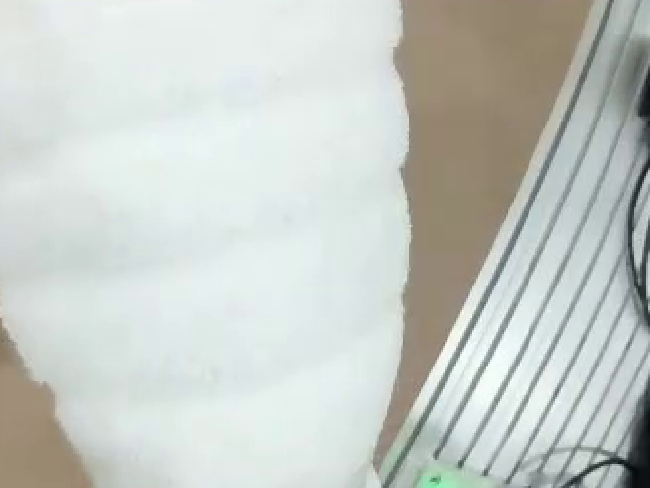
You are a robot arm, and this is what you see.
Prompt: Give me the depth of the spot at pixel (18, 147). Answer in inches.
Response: Maybe 3.2 inches.

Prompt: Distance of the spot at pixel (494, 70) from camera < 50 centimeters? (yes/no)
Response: yes

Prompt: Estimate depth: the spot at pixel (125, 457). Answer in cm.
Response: Close to 9.7 centimeters.

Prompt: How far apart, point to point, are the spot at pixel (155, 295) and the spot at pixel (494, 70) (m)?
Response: Looks like 0.335 meters.

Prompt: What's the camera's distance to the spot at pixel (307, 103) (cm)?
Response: It's 8.7 centimeters away.

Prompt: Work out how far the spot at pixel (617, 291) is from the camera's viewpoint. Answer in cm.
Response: 62.5 centimeters or so.

